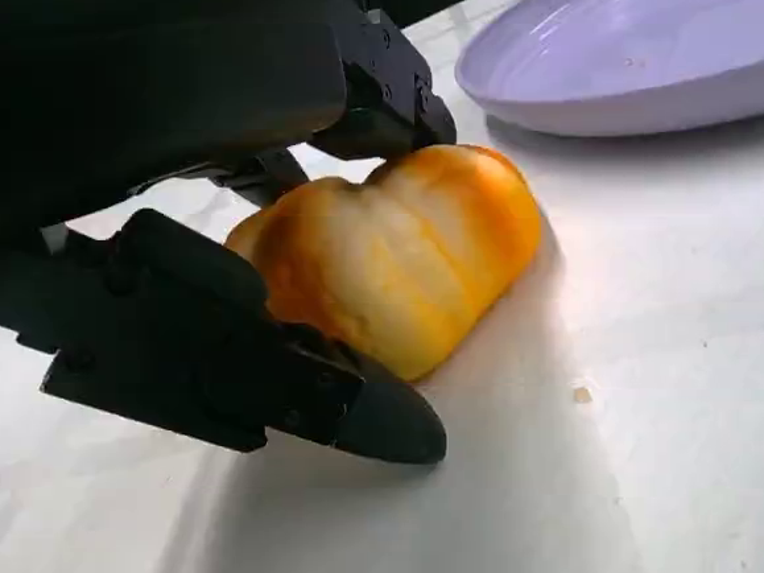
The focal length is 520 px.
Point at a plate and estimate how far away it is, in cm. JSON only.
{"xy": [626, 46], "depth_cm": 23.4}
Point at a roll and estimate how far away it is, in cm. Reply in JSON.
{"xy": [388, 263], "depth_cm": 12.1}
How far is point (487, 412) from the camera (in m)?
0.119
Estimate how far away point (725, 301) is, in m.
0.114
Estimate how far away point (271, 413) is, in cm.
9.1
